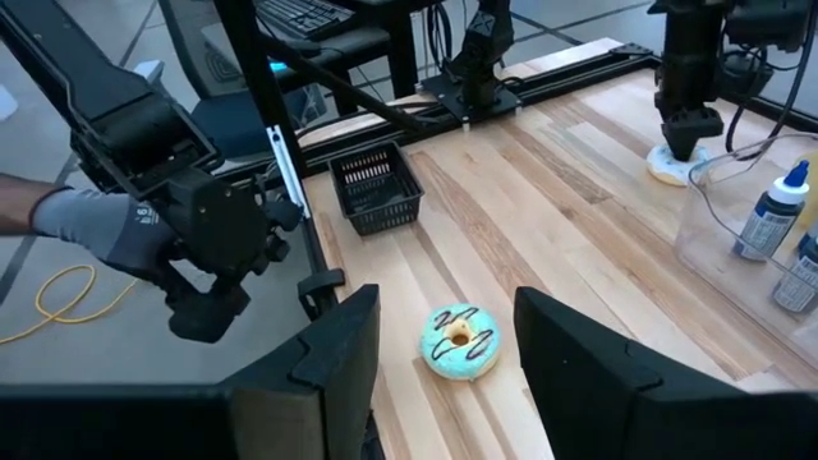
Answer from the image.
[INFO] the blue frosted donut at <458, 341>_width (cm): 7.8
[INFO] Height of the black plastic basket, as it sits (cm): 4.8
